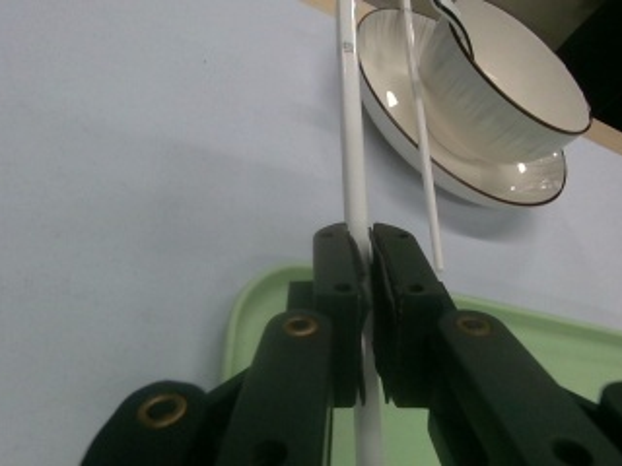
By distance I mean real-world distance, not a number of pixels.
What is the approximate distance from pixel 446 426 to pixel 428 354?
12mm

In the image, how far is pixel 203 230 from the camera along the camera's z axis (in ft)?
0.603

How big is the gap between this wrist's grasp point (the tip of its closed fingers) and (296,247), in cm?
9.0

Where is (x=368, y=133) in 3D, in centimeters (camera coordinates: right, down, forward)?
(3.7, -6.4, 27.1)

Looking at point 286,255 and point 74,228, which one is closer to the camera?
point 74,228

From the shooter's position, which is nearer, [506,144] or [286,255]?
[286,255]

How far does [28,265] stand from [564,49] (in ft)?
4.771

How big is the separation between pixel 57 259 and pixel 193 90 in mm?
115

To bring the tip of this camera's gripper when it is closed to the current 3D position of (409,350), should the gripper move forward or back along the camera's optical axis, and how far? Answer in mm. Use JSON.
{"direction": "back", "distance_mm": 39}

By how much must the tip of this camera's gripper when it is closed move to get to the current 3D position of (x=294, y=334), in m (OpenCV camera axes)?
(-0.014, 0.009, -0.047)

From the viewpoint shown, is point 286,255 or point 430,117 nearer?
point 286,255

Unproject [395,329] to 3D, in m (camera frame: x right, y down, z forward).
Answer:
(0.015, 0.017, 0.074)

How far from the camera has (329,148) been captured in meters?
0.249

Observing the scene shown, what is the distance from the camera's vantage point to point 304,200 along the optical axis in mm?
219

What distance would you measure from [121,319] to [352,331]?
0.107 metres

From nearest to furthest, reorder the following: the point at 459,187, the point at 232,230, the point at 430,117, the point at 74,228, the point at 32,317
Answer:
the point at 32,317, the point at 74,228, the point at 232,230, the point at 459,187, the point at 430,117

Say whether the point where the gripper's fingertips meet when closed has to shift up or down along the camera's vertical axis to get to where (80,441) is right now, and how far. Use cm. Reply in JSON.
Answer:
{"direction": "down", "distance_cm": 5.6}

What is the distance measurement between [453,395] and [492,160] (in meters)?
0.232

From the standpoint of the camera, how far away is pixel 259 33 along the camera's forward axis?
276 millimetres

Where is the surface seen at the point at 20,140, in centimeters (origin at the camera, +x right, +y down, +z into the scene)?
(-11.5, -3.7, 16.8)

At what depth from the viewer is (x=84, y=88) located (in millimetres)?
194

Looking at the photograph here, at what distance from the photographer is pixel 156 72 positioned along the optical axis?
219 millimetres

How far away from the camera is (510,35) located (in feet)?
0.954

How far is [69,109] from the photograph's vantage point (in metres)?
0.185

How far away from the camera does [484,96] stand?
22.5cm

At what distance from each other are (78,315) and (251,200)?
89 millimetres

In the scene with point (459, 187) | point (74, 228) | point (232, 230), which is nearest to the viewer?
point (74, 228)
